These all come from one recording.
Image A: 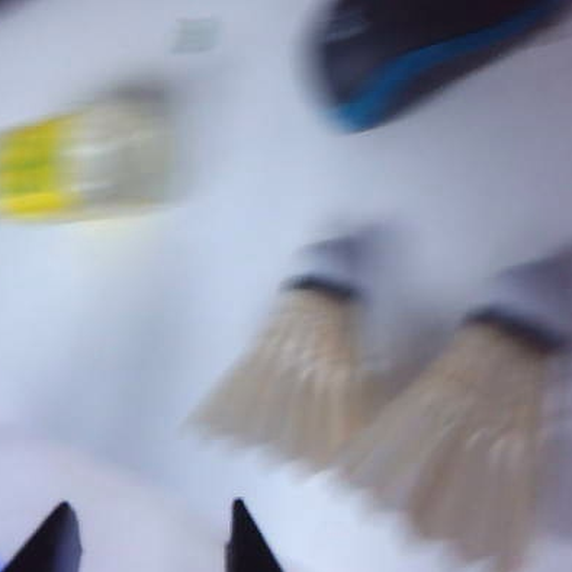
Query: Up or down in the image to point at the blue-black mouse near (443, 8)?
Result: up
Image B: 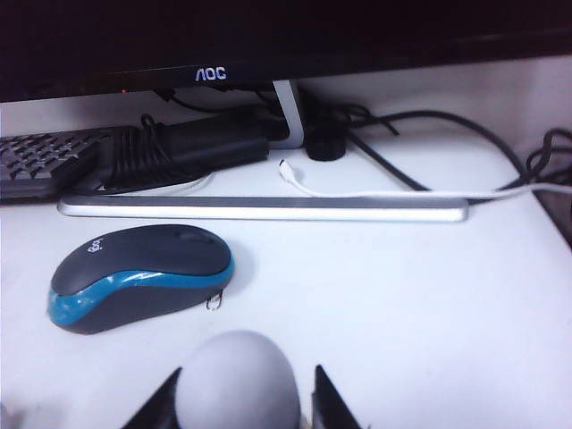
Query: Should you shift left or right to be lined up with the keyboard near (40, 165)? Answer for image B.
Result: left
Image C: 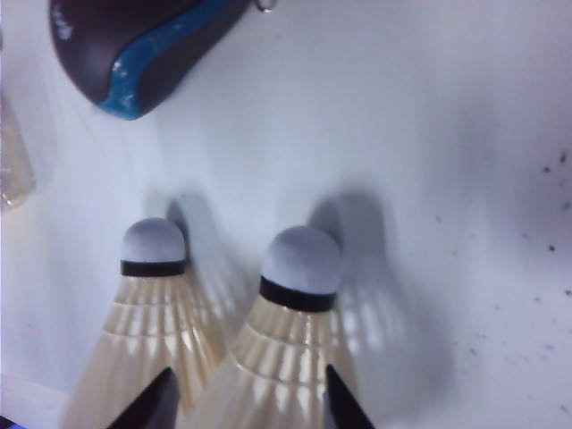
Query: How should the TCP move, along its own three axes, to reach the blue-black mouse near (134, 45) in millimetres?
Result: left by 44 mm, up by 59 mm, forward by 80 mm
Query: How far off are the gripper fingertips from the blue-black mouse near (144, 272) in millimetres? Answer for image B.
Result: 124 mm
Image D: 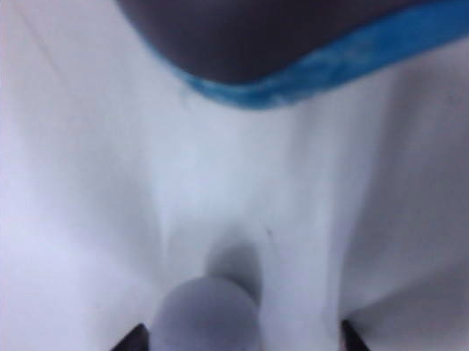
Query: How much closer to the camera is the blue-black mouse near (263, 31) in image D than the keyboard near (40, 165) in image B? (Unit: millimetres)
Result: 280 mm
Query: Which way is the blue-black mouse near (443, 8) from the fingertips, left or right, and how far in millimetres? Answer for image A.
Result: right by 78 mm
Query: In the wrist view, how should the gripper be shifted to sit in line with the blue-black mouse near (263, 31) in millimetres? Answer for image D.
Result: right by 5 mm, up by 65 mm
